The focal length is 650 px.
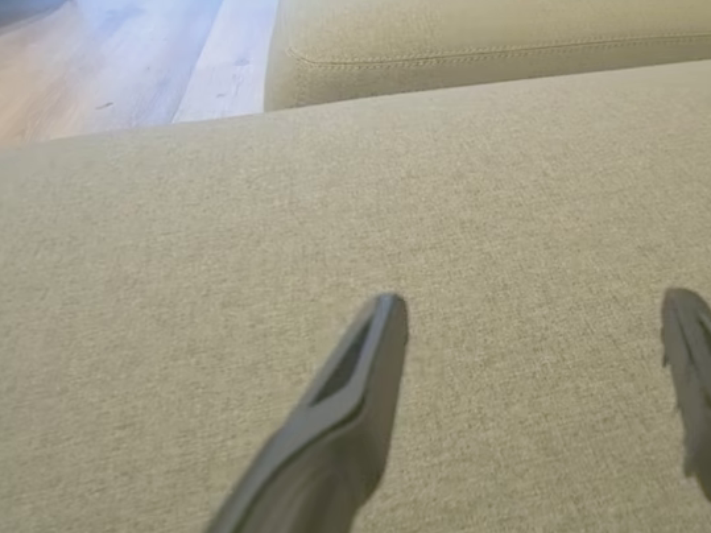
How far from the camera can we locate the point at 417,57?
1.948 feet

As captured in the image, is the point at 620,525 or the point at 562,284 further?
the point at 562,284

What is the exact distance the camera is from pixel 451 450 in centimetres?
19.7

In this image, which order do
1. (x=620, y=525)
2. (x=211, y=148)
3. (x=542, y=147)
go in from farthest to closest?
(x=211, y=148), (x=542, y=147), (x=620, y=525)

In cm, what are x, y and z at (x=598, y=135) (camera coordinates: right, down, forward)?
(12.9, -7.2, 33.0)

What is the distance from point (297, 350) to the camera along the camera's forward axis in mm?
241

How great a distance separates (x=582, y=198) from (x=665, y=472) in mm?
142

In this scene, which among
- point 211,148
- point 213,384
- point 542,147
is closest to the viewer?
point 213,384

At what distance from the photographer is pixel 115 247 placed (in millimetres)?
317

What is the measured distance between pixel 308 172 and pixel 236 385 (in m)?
0.14

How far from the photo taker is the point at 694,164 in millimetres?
291

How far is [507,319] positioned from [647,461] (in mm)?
73

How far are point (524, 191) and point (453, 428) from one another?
135 mm

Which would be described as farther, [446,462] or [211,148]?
[211,148]

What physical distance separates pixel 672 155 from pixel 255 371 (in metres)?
0.22

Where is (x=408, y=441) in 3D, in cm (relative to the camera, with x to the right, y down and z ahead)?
(1.6, 5.4, 20.3)

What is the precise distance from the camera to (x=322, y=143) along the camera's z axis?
1.244 ft

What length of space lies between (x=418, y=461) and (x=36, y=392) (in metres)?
0.14

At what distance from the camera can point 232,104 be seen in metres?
1.39

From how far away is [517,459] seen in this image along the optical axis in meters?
0.19

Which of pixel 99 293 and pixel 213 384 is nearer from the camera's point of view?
pixel 213 384

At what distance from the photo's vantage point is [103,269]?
0.993 feet

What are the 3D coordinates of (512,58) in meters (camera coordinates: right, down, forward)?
(0.144, -0.195, 0.586)
